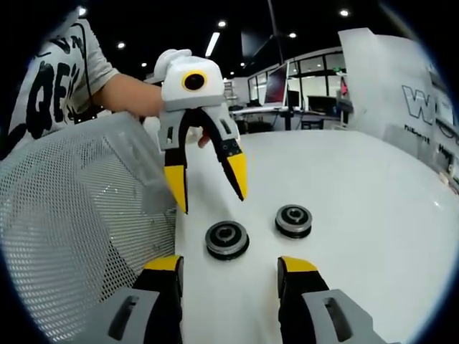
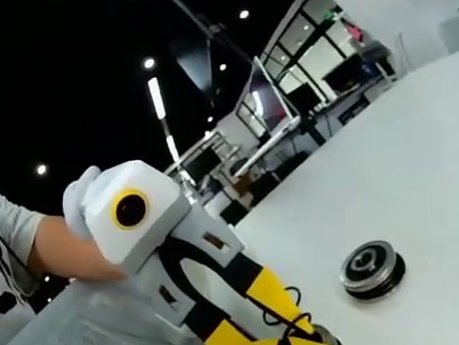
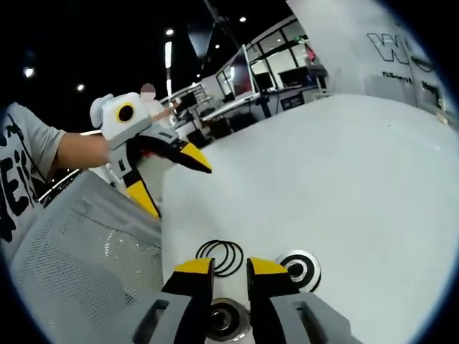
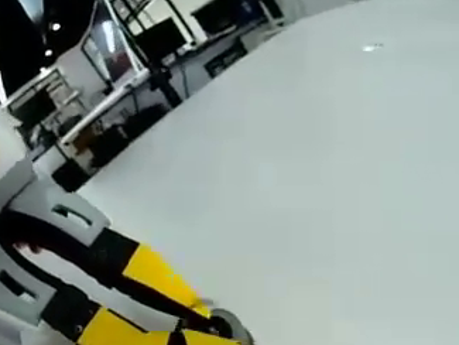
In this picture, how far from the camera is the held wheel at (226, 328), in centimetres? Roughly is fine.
13 cm.
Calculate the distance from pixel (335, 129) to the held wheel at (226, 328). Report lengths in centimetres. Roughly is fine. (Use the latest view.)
18 cm.
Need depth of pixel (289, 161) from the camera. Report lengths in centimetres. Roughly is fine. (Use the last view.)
24 cm.
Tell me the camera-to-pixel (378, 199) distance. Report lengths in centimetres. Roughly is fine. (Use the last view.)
16 cm.
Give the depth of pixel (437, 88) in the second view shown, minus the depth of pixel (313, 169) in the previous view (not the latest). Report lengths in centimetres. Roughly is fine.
14 cm.
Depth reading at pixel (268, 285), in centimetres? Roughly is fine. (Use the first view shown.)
10 cm.
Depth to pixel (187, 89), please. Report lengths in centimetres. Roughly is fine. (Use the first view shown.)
14 cm.
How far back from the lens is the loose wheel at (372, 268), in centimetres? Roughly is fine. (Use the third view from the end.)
12 cm.
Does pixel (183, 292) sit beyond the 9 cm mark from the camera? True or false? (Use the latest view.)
True.
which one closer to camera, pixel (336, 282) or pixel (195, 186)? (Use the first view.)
Pixel (336, 282).
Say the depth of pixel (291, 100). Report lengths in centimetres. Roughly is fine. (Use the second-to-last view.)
151 cm.
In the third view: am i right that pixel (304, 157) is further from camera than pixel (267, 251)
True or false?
True.
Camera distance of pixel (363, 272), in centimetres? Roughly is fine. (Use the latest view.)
13 cm.
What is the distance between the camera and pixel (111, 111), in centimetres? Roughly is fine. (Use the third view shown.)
13 cm.
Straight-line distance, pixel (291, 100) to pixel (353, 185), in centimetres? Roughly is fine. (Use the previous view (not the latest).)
176 cm.
